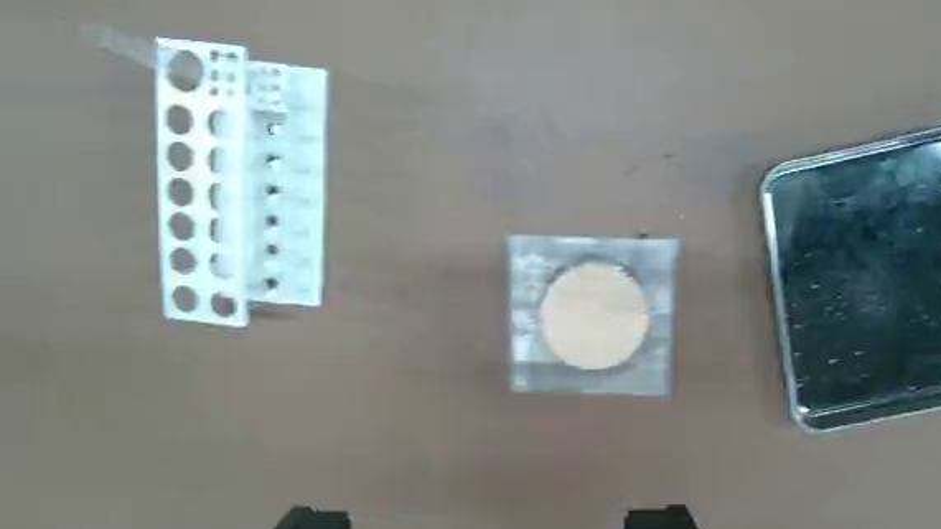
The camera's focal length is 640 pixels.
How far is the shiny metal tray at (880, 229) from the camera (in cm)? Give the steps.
True span ≈ 26.4 cm
Opposite edges: (874, 143), (910, 413)
Apparent span = √((910 - 874)² + (413 - 143)²) = 272 px
Distance = focal length · true span / apparent span = 640 · 26.4 / 272 = 62.1 cm
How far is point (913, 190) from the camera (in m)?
0.581
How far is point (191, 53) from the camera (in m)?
0.486
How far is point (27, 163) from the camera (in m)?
0.602
